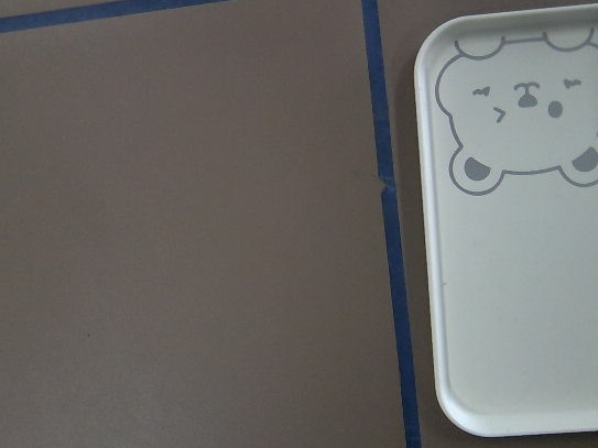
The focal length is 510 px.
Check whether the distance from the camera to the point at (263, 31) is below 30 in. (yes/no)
Yes.
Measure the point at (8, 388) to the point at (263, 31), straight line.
Just about 12.1 in.
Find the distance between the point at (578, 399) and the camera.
It's 13.4 in away.
